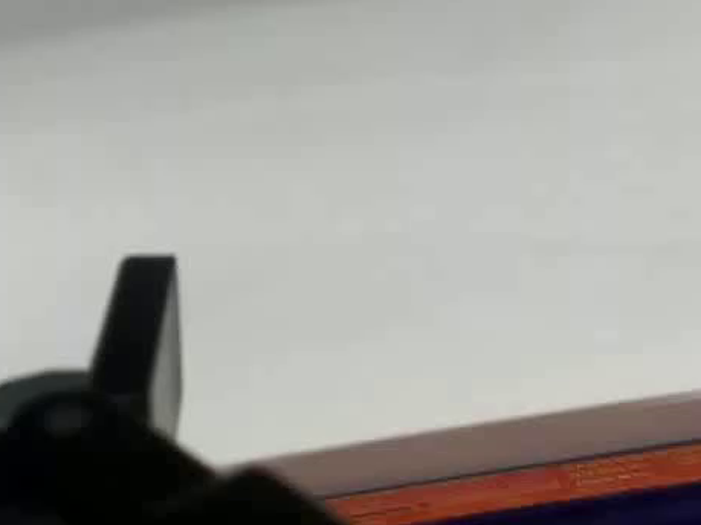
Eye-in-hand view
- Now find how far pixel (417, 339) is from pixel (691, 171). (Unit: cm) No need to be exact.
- 10 centimetres
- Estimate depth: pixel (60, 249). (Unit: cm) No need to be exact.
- 35 centimetres
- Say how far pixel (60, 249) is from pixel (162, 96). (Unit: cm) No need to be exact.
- 6 centimetres
